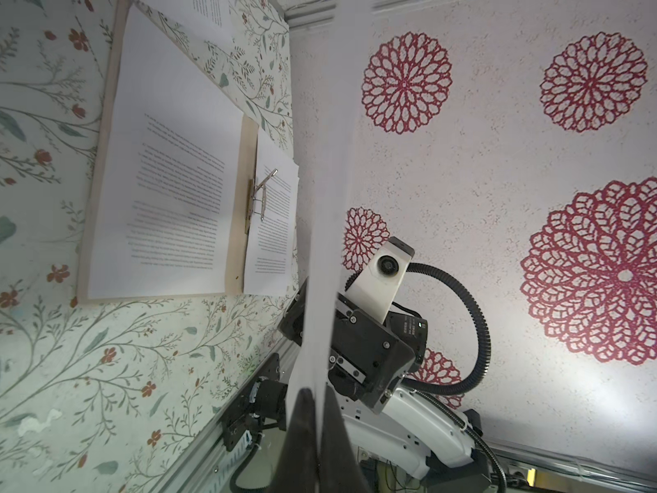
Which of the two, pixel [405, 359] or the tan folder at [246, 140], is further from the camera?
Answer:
The tan folder at [246, 140].
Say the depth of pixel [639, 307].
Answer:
62.3 centimeters.
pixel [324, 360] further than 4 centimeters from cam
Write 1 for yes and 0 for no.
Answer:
1
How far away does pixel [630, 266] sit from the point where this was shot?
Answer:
61.5 centimeters.
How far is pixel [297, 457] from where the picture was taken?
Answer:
6.3 centimeters.
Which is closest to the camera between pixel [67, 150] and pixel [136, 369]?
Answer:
Pixel [67, 150].
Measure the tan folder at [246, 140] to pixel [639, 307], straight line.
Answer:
89.0 centimeters.
